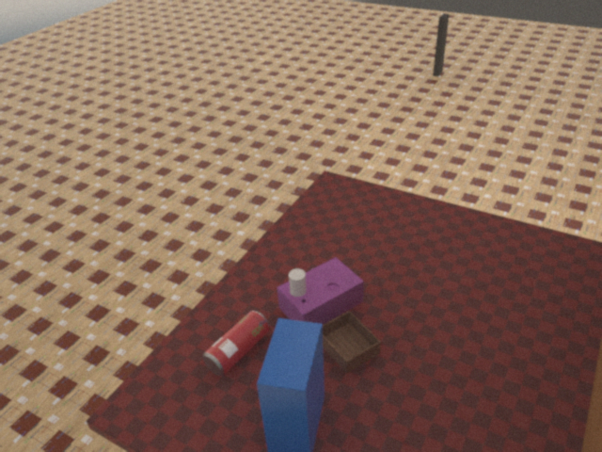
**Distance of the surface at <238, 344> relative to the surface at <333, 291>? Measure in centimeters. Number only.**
21.7

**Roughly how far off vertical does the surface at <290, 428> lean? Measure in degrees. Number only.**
0

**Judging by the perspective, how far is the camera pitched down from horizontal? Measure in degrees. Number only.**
38

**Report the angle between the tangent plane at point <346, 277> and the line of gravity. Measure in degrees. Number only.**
90

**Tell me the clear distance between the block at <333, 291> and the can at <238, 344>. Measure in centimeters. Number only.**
5.4

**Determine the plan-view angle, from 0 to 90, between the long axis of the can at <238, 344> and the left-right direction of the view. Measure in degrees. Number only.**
52

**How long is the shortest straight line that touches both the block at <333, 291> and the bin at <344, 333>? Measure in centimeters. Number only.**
2.5

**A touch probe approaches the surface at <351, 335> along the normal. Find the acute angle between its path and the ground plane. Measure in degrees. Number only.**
90

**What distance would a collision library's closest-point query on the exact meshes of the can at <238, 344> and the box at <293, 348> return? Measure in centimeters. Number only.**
10.2

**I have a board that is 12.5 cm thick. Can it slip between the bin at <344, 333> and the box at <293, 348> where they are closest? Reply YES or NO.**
NO

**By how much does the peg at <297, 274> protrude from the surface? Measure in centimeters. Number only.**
4.5

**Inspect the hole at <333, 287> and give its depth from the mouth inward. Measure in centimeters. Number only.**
0.5

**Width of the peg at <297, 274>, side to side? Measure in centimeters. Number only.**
3.2

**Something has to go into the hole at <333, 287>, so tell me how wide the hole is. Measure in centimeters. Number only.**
2.6

